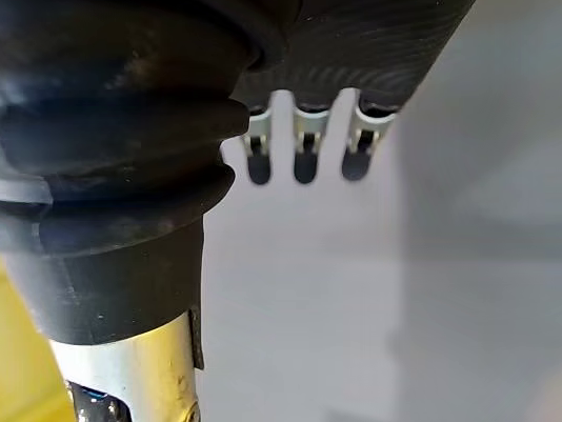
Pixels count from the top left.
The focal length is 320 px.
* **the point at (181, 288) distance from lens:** 0.074 metres.
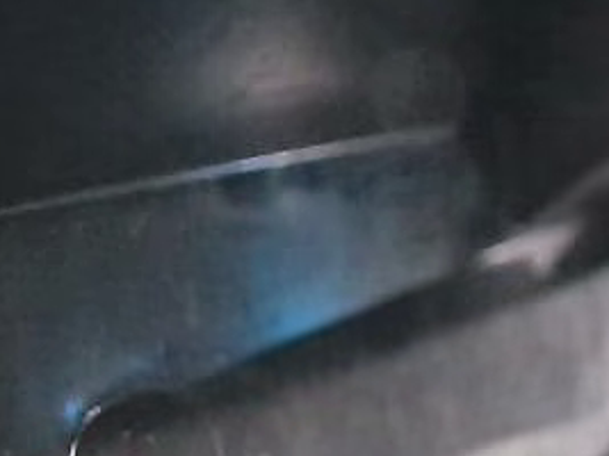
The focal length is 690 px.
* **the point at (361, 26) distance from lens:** 0.082 metres.
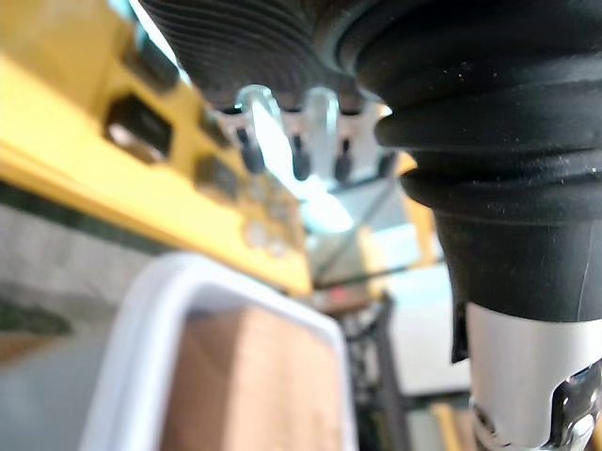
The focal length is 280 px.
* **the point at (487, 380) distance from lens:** 0.080 metres.
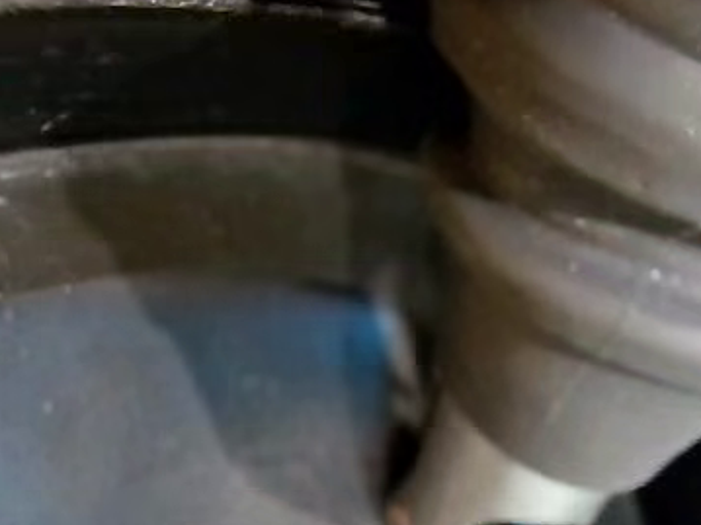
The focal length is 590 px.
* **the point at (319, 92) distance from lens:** 0.095 metres.
